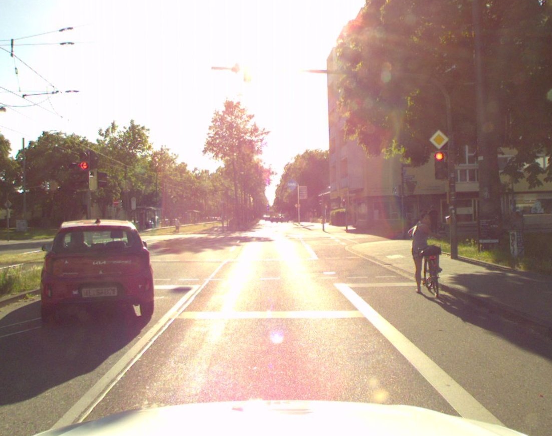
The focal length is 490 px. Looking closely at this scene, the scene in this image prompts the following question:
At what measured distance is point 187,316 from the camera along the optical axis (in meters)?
7.40

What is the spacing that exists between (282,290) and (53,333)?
4623 mm

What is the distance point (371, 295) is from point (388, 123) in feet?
34.3

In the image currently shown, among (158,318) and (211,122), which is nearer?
(158,318)

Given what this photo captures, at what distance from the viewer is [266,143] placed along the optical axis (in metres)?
54.3

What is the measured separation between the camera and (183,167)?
7843cm

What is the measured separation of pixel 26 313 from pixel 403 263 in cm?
1019

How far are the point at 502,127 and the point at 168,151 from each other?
52.0 metres

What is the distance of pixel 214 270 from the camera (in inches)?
536

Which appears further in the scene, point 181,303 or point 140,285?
point 181,303

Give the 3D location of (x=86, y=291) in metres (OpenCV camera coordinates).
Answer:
(-2.69, 1.02, 6.80)

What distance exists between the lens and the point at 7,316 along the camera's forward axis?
7429mm

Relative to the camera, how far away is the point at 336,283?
10765 mm

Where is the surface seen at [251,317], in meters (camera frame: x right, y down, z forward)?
(-0.38, 1.47, 7.28)

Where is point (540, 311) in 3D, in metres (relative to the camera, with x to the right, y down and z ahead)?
(3.71, 1.30, 6.95)

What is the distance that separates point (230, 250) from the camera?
21.2 m

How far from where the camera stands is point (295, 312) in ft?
25.2

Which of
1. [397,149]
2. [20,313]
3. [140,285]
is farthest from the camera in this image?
[397,149]

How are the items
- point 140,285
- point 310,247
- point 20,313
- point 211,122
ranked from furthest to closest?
point 211,122, point 310,247, point 20,313, point 140,285

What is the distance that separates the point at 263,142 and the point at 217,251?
3446 centimetres

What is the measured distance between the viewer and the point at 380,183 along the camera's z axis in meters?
44.8

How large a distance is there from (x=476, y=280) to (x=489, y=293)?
129 centimetres

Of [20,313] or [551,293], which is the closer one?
[20,313]
